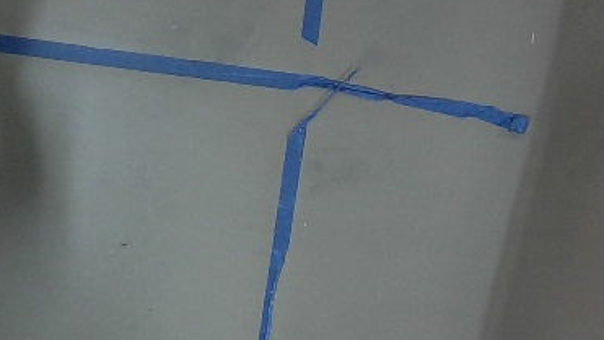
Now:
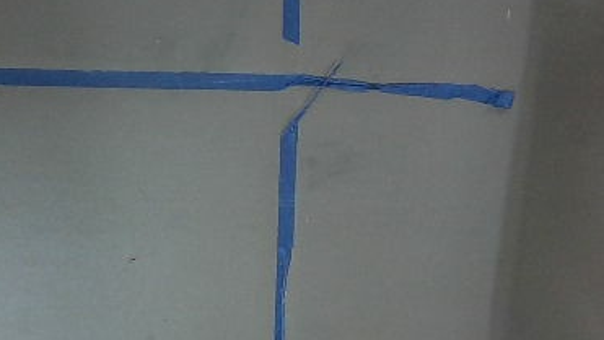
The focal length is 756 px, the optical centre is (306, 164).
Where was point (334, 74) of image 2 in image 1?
[350, 79]
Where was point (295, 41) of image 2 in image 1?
[314, 41]
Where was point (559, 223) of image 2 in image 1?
[559, 254]
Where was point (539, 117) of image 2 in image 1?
[552, 146]
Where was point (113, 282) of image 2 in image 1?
[101, 266]
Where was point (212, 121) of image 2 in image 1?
[220, 113]
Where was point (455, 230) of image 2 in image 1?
[453, 250]
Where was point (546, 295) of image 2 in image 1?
[537, 325]
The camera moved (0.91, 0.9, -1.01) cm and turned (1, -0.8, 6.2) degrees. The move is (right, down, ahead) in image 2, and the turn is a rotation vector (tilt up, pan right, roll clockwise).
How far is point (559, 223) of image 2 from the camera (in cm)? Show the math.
In image 1: (559, 254)
Lens distortion: small
Corrected for the turn = (559, 254) rotated by (-1, 0.8, -6.2) degrees = (580, 239)
Disparity in x = 580 − 559 = 21 px
Pixels from centre = 580 − 306 = 274 px
Depth = (focal length × move right − pixels from centre × move ahead) ÷ disparity = (756 × 0.91 − 274 × (-1.01)) ÷ 21 = (687.96 − (-276.74)) ÷ 21 = 964.7 ÷ 21 = 45.9 cm
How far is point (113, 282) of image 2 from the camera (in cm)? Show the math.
In image 1: (101, 266)
Lens distortion: small
Corrected for the turn = (101, 266) rotated by (-1, 0.8, -6.2) degrees = (125, 300)
Disparity in y = 300 − 282 = 18 px
Pixels from centre = 300 − 164 = 136 px
Depth = (focal length × move down − pixels from centre × move ahead) ÷ disparity = (756 × 0.9 − 136 × (-1.01)) ÷ 18 = (680.4 − (-137.36)) ÷ 18 = 817.76 ÷ 18 = 45.4 cm
